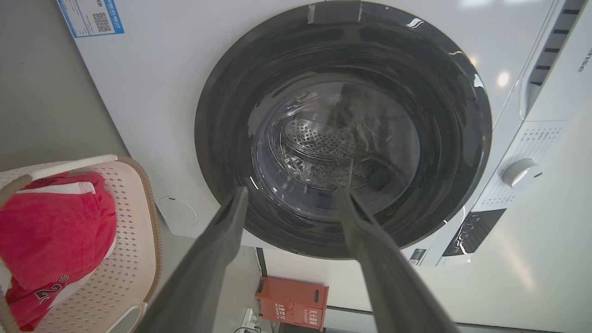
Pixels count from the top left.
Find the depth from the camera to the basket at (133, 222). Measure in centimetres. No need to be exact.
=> 40 centimeters
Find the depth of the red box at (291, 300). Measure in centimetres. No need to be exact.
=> 133 centimeters
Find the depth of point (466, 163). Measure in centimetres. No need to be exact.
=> 34 centimeters
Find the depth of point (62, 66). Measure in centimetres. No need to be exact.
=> 36 centimeters
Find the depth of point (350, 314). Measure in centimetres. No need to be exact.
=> 167 centimeters
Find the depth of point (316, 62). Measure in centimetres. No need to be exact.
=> 31 centimeters
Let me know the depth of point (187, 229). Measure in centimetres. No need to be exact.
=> 60 centimeters
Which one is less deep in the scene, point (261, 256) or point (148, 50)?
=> point (148, 50)
